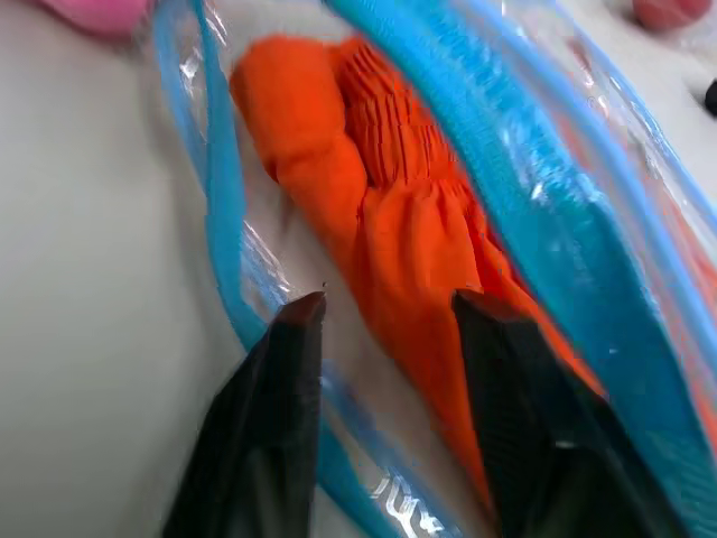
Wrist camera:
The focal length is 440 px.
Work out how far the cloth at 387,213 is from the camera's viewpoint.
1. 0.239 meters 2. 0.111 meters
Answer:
2. 0.111 meters
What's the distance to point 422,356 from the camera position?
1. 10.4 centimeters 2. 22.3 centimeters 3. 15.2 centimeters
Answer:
1. 10.4 centimeters
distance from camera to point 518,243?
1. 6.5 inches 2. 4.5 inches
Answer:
2. 4.5 inches
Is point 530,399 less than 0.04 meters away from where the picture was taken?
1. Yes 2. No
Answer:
2. No
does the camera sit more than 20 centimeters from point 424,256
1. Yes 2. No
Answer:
2. No
